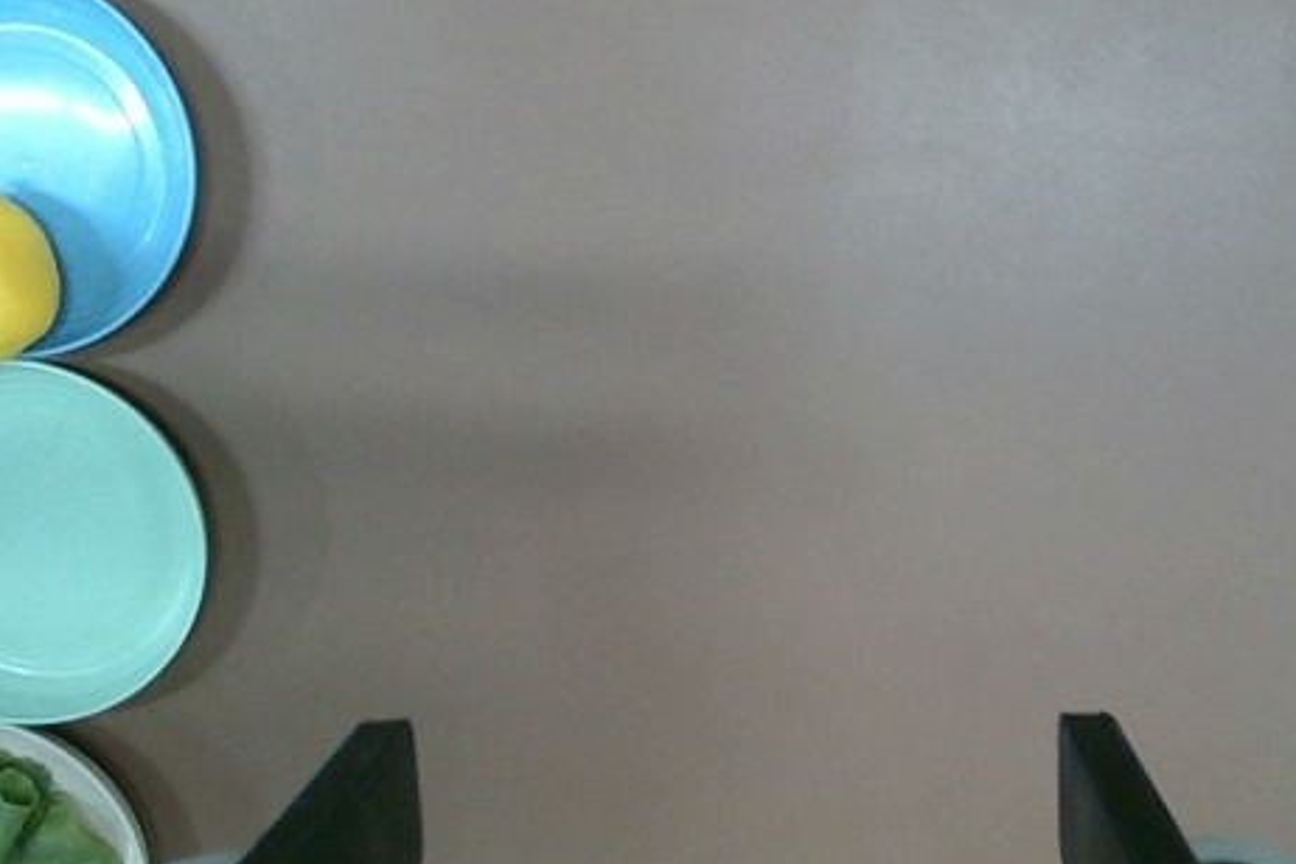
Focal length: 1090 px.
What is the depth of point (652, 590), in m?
0.59
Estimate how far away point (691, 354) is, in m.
0.57
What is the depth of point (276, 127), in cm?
55.8
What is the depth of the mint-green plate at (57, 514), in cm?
58.8
